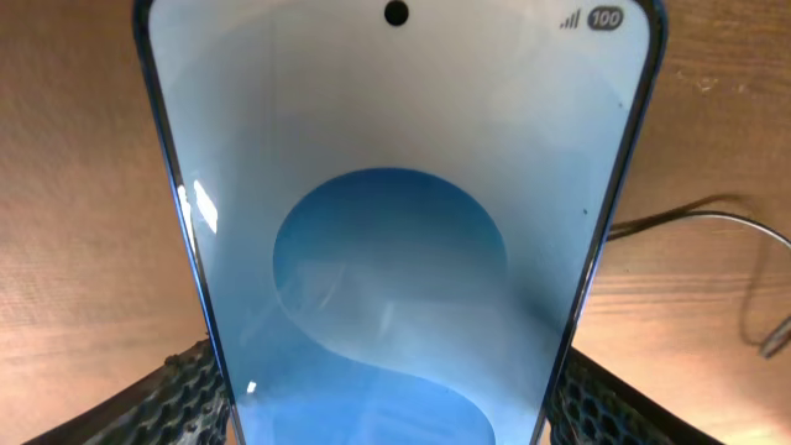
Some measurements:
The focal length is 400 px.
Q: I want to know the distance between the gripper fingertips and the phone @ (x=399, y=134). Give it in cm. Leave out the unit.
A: 5.7
